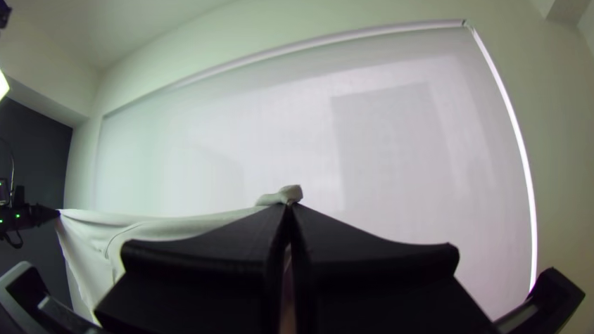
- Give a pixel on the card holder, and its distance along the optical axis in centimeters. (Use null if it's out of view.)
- null
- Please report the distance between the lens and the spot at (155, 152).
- The distance from the camera to the spot at (155, 152) comes out to 87.0 centimeters.
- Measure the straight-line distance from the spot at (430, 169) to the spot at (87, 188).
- From the spot at (430, 169) to the spot at (87, 188) it is 160.1 centimeters.
